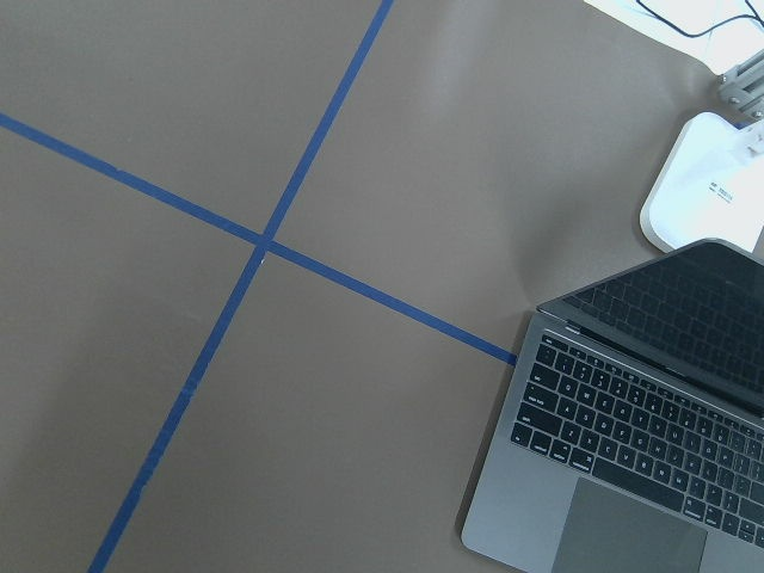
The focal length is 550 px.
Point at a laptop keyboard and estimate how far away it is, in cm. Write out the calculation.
Location: (592, 417)
Edge pixels: (631, 492), (673, 393)
Span in the image = sqrt((673 - 631)^2 + (492 - 393)^2) = 108 px
True span: about 10.1 cm
Depth = focal length * true span / span in the image = 550 * 10.1 / 108 = 51.4 cm
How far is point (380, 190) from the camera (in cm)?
50.7
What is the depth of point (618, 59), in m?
0.592
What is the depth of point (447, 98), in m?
0.540
